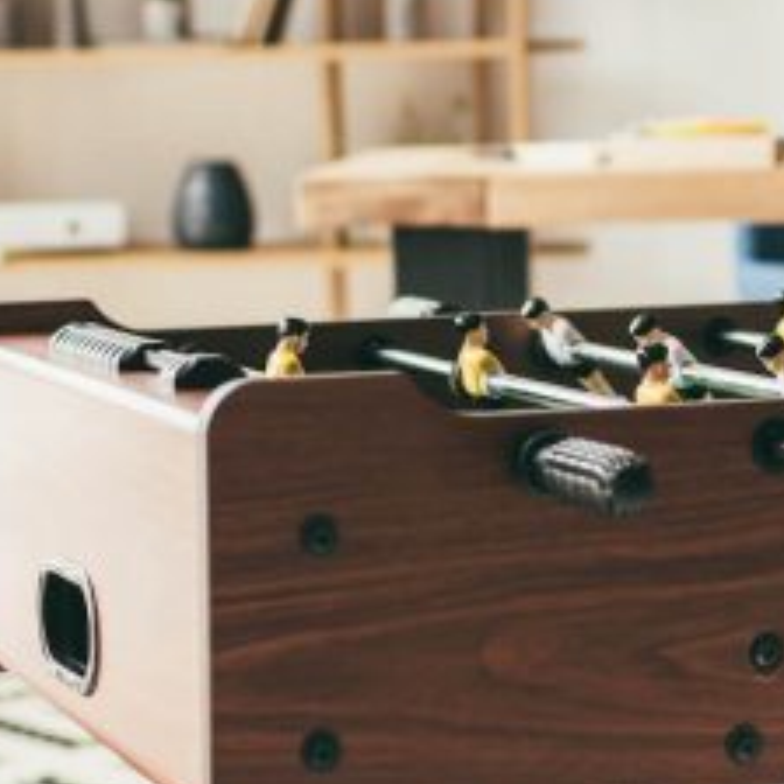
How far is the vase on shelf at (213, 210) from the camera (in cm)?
486.3
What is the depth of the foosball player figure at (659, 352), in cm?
169.7
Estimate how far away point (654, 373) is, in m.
1.64
